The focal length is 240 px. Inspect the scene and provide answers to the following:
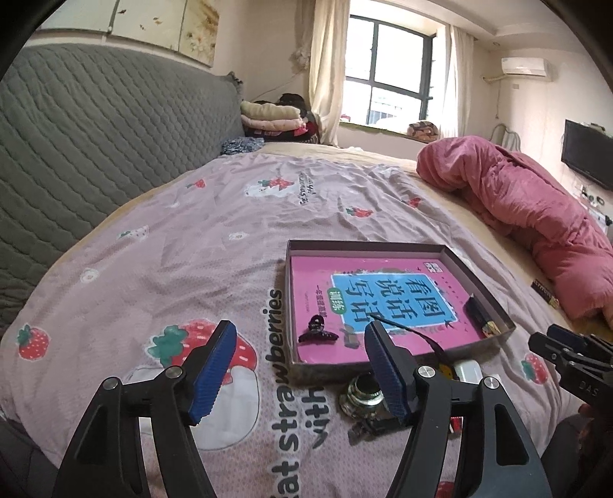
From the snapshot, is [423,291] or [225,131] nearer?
[423,291]

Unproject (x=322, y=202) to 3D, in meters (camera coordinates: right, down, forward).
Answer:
(0.050, -0.155, 0.592)

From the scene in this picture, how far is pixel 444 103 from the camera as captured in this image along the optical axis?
2218 mm

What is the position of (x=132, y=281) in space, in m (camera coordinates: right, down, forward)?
(-0.251, 0.028, 0.283)

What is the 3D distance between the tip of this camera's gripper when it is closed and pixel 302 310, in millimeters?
159

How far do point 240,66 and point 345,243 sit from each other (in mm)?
2651

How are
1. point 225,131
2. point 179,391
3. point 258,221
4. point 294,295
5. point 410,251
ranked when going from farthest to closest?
1. point 225,131
2. point 258,221
3. point 410,251
4. point 294,295
5. point 179,391

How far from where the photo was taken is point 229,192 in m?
0.609

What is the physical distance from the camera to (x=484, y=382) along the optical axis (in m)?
0.061

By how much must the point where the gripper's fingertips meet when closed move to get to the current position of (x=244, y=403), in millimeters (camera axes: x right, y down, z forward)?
(-52, 91, 50)

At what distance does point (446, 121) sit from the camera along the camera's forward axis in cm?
231.4

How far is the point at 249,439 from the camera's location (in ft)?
0.504

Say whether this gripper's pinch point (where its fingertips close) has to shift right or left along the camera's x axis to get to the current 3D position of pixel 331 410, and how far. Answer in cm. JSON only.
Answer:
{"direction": "right", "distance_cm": 2.6}

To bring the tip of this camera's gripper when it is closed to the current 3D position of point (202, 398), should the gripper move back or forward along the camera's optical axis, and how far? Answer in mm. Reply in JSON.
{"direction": "back", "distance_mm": 62}

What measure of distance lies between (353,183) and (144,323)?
2.362ft

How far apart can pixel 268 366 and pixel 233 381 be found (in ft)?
0.128

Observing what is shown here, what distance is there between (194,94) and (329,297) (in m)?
1.160

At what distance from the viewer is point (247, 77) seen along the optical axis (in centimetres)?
210.2

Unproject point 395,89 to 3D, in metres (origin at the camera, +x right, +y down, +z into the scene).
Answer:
(1.413, -2.650, 2.690)

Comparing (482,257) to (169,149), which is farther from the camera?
(169,149)

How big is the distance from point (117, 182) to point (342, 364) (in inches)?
27.49

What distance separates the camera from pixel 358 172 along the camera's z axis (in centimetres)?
86.1

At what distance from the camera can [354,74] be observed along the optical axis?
2.604 metres

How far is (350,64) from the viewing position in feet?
8.257

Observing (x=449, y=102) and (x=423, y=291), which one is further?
(x=449, y=102)

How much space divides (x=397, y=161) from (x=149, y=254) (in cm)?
160.4

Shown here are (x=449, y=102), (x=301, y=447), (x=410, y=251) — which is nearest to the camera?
(x=301, y=447)
